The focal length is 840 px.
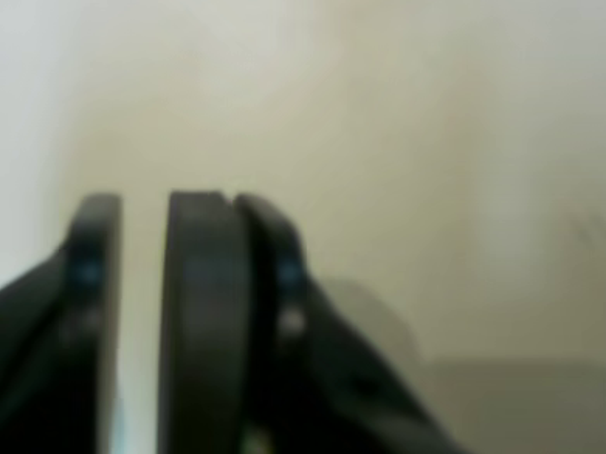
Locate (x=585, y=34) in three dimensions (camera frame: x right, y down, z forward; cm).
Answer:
(6.2, -4.2, 20.7)

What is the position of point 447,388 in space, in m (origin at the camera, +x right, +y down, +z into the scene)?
(0.032, 0.037, 0.194)

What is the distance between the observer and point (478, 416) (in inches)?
7.67

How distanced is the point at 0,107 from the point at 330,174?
0.247ft

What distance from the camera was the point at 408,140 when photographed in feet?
0.65

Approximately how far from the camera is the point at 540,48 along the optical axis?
0.20 meters

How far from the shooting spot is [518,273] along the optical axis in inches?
7.88

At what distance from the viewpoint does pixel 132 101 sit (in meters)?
0.19

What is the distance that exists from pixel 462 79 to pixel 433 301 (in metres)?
0.05

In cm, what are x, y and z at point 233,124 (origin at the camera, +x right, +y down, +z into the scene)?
(-1.6, -2.2, 19.2)

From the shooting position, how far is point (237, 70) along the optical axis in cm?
19.4

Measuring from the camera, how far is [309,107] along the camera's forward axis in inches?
7.70

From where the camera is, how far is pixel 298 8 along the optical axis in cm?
19.7

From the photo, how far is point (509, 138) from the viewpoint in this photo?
20.2 cm
